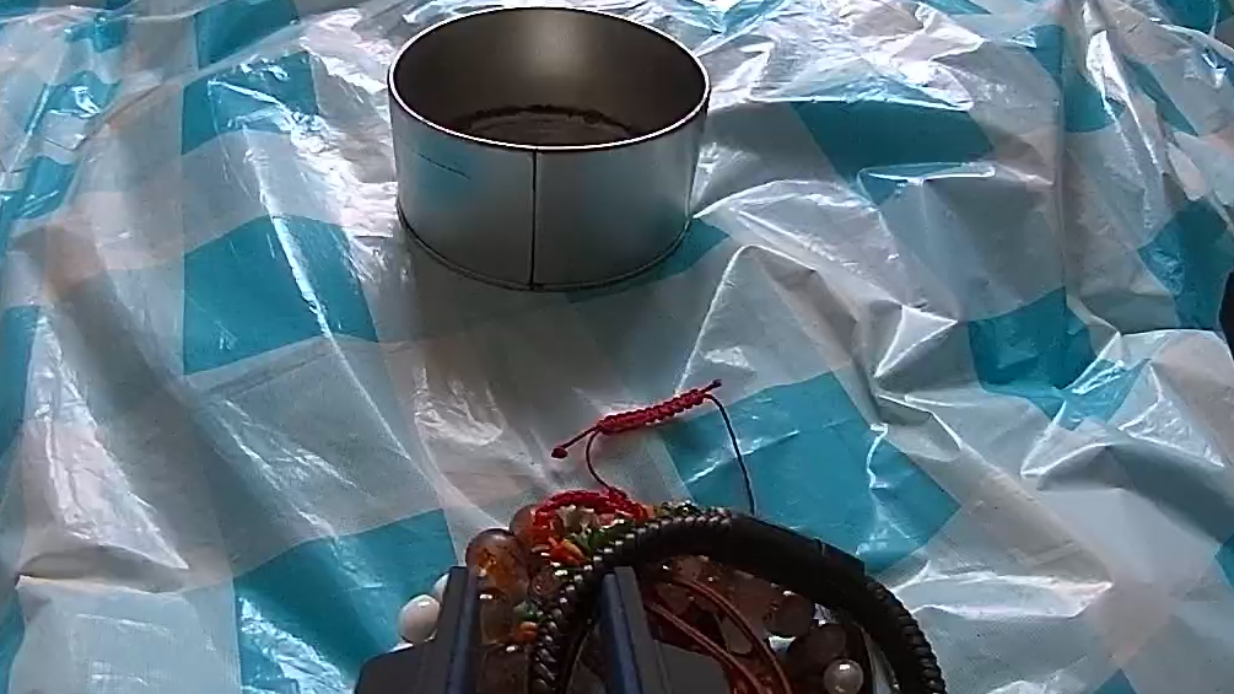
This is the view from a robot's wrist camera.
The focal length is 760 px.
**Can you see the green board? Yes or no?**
no

**Where in the image do you see the open metal tin, and how far from the camera (in millimeters)?**
(549, 162), 189 mm

**Where in the image do you see a blue-checked plastic sheet, and how far from the camera (in millimeters)?**
(70, 365), 196 mm

